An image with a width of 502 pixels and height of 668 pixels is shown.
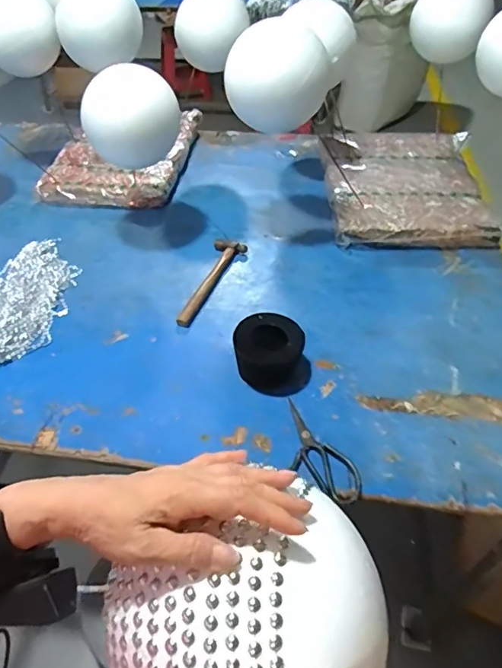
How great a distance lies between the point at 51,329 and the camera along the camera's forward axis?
941 millimetres

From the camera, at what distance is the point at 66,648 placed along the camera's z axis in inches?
47.27

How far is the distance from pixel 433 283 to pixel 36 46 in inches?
44.98

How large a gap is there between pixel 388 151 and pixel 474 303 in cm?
60.5

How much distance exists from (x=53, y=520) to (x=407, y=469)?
57.6 centimetres

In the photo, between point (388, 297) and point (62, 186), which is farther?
point (62, 186)

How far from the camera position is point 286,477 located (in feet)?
1.132

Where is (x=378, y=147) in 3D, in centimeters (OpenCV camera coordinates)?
(35.7, -53.8, 141.7)

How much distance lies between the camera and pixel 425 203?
47.52 inches

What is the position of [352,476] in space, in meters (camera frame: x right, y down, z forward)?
(0.142, 0.203, 0.734)

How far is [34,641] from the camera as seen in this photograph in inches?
47.34

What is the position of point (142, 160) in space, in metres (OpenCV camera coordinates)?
(-0.233, -0.371, 1.008)

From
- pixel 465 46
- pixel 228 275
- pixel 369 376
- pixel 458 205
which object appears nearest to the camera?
pixel 369 376

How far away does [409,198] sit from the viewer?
1.208 meters

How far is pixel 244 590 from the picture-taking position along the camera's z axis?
0.954 feet

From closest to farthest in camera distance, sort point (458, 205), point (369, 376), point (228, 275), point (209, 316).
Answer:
point (369, 376) → point (209, 316) → point (228, 275) → point (458, 205)

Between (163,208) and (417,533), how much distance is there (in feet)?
3.596

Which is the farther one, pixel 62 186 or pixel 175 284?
pixel 62 186

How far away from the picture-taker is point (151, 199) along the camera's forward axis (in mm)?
1230

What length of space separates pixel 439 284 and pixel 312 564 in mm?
877

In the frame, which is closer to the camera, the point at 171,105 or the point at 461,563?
the point at 171,105

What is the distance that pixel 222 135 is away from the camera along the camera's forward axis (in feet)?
5.368

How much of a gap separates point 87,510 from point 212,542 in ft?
0.256
